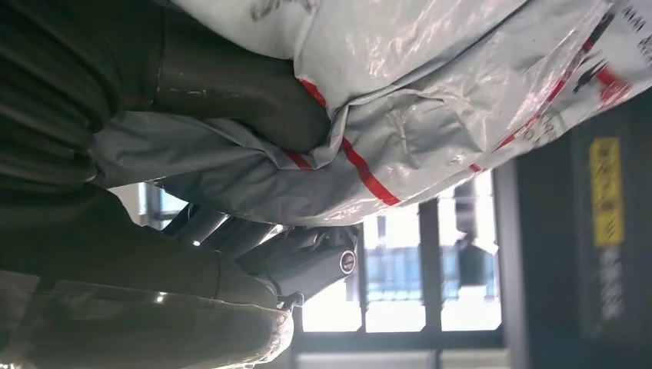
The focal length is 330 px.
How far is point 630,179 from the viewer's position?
29.2 cm

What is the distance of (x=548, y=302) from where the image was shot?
298 mm

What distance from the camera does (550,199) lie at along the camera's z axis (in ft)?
0.98

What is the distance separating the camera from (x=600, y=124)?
295 millimetres

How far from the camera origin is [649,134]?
29.2 centimetres

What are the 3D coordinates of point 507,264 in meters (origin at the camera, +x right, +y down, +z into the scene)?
(0.175, 0.072, 0.317)

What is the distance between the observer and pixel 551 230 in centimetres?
29.8

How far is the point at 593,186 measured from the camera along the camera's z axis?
0.967ft

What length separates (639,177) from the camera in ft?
0.96

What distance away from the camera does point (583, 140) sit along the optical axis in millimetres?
296
